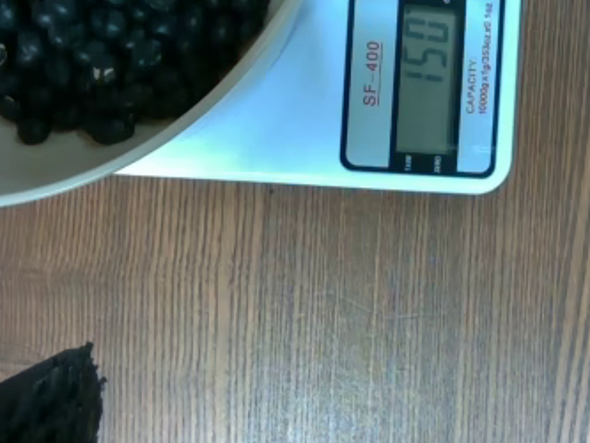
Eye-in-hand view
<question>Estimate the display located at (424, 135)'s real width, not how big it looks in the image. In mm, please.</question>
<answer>Width-wise, the display located at (424, 135) comes in at 19 millimetres.</answer>
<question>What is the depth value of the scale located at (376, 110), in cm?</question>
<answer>From where the picture was taken, the scale located at (376, 110) is about 19.9 centimetres away.</answer>
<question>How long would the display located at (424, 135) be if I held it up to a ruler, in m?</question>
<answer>The true length of the display located at (424, 135), not its pixel size, is 0.051 metres.</answer>
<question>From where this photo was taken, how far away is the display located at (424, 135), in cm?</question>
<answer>The display located at (424, 135) lies at roughly 20.2 centimetres from the camera.</answer>
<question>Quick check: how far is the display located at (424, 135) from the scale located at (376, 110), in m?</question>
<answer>From the display located at (424, 135) to the scale located at (376, 110) it is 0.019 metres.</answer>
